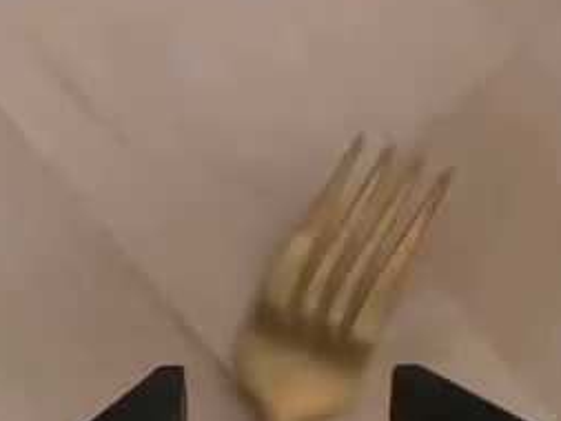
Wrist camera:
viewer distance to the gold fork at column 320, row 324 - 15.1 cm
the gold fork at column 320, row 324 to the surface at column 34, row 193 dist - 6.6 cm
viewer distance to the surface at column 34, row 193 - 14.7 cm
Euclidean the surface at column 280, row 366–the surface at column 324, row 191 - 3.8 cm
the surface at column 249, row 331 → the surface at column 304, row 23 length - 6.5 cm
